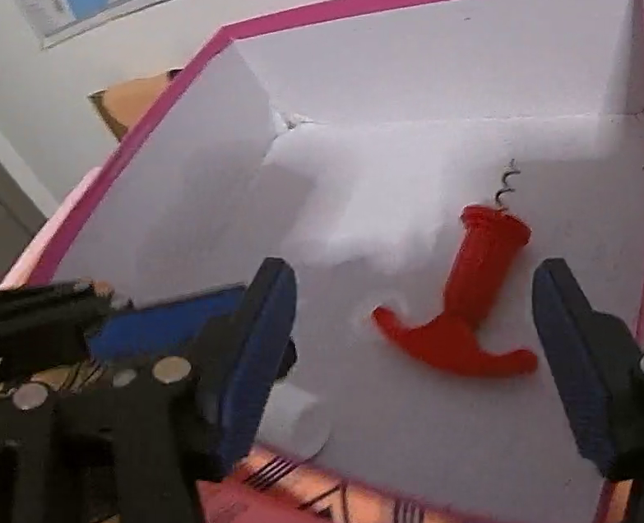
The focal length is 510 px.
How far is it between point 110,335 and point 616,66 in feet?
0.88

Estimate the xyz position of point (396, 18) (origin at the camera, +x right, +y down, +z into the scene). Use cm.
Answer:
(4.1, -14.0, 26.8)

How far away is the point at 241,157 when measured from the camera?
0.38 meters

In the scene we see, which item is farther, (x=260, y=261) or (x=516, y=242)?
(x=260, y=261)

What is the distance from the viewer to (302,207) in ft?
1.14

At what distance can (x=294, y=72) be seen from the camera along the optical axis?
351 millimetres

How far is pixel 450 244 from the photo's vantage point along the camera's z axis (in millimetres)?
269

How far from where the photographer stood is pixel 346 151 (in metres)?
0.36

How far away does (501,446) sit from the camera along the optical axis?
0.20m

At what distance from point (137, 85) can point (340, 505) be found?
481mm

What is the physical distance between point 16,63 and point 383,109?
2.562ft

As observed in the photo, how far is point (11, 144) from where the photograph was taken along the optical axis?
122.5 cm

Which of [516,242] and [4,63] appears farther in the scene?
[4,63]

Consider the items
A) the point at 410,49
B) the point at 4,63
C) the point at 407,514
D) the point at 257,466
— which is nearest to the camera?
the point at 407,514

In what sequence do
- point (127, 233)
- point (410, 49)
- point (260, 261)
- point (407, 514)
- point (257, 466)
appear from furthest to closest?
point (260, 261)
point (127, 233)
point (410, 49)
point (257, 466)
point (407, 514)

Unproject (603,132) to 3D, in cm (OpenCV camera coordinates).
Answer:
(16.1, -6.9, 25.2)

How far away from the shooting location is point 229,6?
0.39m

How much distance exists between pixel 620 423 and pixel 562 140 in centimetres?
24.2

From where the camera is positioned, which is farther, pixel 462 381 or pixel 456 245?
pixel 456 245

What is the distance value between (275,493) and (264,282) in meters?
0.17

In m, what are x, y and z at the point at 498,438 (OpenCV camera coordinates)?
(0.071, 0.079, 0.200)

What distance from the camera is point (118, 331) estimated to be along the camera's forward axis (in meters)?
0.15

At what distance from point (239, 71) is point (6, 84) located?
2.720 feet
